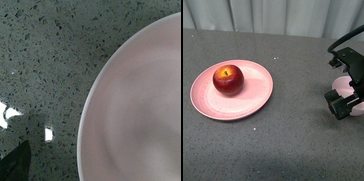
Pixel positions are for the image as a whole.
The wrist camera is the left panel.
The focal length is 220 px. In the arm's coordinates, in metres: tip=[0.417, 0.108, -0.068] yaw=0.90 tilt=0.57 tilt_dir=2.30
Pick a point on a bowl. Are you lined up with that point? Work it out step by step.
Bowl: pixel (175, 115)
Where the gripper would land: (99, 137)
Error right in the image ≈ 0.047 m
Error up in the image ≈ 0.012 m
Image right, in the arm's axes = (cos(yaw), sin(yaw)) = (cos(0.90), sin(0.90)) = (0.622, 0.783)
Image up, in the arm's axes = (-sin(yaw), cos(yaw)) = (-0.783, 0.622)
Move = error right × image right + error up × image up = 0.047 × (0.622, 0.783) + 0.012 × (-0.783, 0.622) = (0.020, 0.044) m
Target = tip + move = (0.417, 0.108) + (0.020, 0.044) = (0.437, 0.152) m
Distance to move = √(0.020² + 0.044²) = 0.048 m
Lined up (within 0.02 m)? 0.048 ≥ 0.02, so no
